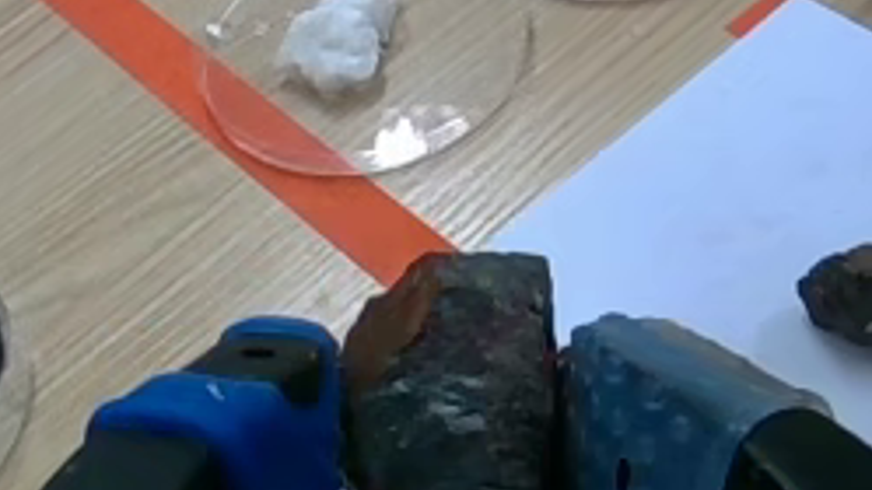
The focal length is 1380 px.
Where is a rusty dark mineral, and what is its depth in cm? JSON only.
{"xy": [446, 358], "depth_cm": 14.3}
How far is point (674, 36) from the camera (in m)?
0.36
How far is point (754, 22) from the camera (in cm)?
35.3
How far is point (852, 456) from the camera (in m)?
0.11
